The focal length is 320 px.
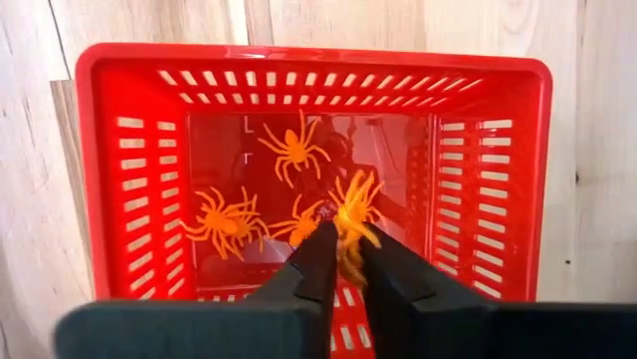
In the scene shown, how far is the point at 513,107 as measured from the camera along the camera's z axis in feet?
0.39

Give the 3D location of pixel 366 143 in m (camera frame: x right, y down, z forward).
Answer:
(0.023, -0.019, 0.159)

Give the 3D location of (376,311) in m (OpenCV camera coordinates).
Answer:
(0.014, 0.032, 0.079)

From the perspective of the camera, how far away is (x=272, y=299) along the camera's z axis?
5.8cm

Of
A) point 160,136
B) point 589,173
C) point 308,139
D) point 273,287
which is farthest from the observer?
point 589,173

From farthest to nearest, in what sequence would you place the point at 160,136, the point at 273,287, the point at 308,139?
the point at 308,139 → the point at 160,136 → the point at 273,287

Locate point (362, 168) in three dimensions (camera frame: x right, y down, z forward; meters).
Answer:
(0.021, -0.007, 0.161)

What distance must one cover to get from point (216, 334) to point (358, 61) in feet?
0.28

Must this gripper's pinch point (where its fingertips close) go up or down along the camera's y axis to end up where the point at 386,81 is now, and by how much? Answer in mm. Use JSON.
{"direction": "up", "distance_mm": 56}

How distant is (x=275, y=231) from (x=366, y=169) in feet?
0.18

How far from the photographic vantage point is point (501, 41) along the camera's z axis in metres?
0.17

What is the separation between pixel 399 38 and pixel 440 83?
0.176 ft

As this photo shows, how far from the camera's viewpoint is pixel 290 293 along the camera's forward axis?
60 millimetres

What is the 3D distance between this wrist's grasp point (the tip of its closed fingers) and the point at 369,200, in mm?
56

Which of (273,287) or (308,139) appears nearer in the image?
(273,287)

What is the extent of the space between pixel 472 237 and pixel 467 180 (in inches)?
1.01

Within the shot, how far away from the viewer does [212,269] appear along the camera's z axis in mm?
155

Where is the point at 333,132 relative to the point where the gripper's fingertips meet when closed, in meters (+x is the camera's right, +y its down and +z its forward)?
(-0.004, -0.043, 0.046)

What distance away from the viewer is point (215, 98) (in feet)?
0.43

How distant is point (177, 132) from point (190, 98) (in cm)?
1.8

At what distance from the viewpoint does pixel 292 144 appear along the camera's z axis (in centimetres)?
15.3

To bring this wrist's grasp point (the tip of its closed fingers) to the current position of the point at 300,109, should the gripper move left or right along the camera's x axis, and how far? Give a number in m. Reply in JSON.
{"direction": "left", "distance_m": 0.020}

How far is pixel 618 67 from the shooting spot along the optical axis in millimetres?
181

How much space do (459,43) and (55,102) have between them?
191mm

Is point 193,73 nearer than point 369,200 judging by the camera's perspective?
Yes

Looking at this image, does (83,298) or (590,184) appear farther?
(590,184)

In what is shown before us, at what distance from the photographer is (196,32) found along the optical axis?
144 mm
